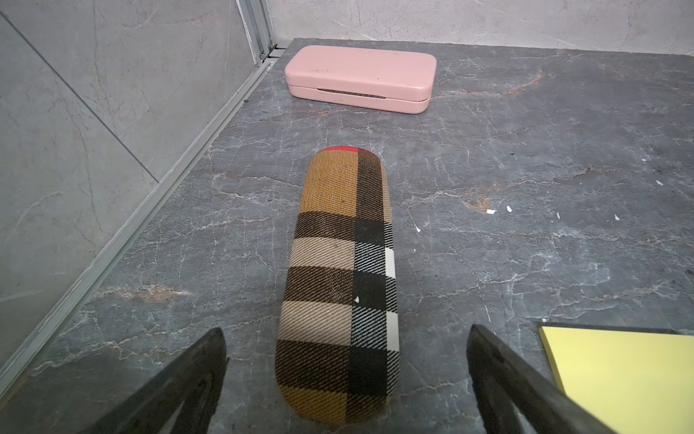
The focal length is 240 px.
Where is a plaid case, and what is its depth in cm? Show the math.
Position in the image: (338, 286)
Opposite edges: (286, 283), (395, 288)
Size in pixels = sqrt((395 - 286)^2 + (288 - 283)^2) = 109 px
Physical size ≈ 5.7 cm
Depth = focal length * physical size / size in pixels = 240 * 5.7 / 109 = 12.6 cm
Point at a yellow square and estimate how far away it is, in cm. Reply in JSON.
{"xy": [619, 375], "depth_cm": 11.9}
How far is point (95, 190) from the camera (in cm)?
22.9
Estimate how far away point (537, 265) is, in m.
0.158
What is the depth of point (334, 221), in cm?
14.1
